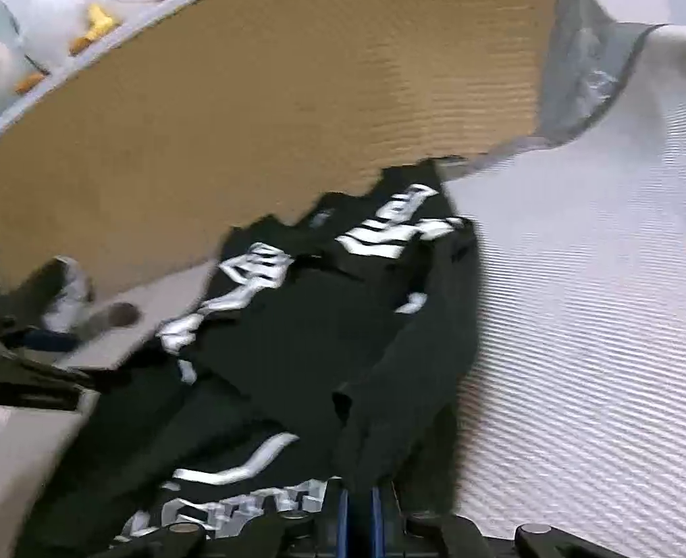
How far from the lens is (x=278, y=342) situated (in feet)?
1.340

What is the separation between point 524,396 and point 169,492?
22.8 cm

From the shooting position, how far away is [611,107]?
56.2 cm

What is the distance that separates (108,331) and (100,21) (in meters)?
0.536

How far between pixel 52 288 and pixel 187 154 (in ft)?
1.056

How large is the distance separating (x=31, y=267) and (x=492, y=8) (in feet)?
2.981

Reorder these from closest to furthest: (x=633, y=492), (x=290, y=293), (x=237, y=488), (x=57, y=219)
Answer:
(x=633, y=492) → (x=237, y=488) → (x=290, y=293) → (x=57, y=219)

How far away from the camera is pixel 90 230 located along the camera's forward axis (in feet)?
2.652

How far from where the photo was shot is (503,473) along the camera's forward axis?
218 millimetres

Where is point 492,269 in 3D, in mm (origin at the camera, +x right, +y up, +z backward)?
(118, 10, -391)

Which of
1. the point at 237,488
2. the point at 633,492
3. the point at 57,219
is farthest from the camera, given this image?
the point at 57,219

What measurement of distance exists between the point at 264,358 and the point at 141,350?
0.173m

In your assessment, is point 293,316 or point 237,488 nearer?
point 237,488

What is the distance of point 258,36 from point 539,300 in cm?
56.3

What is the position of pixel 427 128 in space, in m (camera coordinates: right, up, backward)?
(0.113, 0.211, -0.668)

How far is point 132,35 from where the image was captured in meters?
0.690

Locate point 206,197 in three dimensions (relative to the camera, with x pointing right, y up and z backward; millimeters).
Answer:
(-208, 130, -751)

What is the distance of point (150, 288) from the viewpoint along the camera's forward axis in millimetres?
742

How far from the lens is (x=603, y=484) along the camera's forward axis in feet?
0.631

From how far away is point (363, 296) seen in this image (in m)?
0.425

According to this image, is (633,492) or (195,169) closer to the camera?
(633,492)

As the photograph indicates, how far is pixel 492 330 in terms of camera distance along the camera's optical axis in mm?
319

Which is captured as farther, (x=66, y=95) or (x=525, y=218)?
(x=66, y=95)
